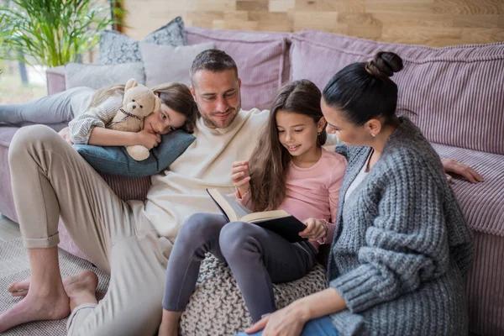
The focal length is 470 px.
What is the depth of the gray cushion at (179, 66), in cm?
250.8
